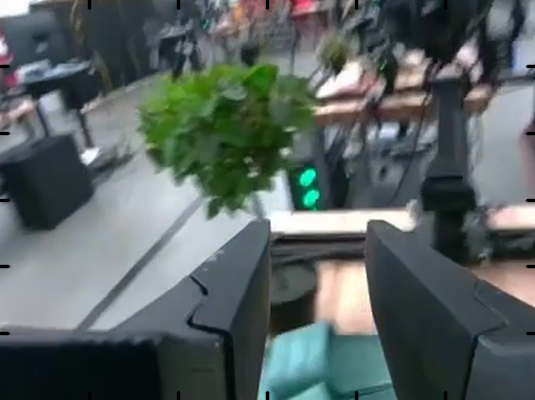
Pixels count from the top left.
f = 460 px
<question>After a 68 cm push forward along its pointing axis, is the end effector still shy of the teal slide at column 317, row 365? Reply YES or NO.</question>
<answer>NO</answer>
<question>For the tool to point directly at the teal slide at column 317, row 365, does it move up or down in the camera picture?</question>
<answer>Down</answer>
